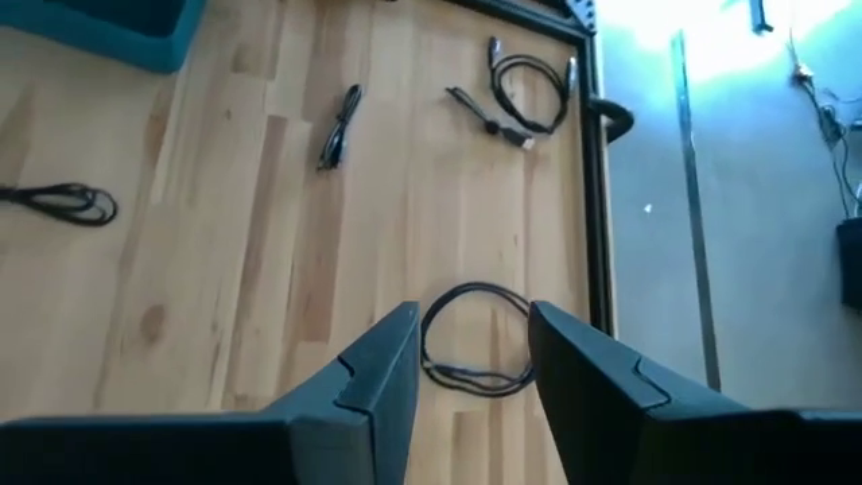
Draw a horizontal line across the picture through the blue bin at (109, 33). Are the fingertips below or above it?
below
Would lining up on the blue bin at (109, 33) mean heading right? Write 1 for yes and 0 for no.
0
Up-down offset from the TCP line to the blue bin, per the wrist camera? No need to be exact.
0.10 metres up
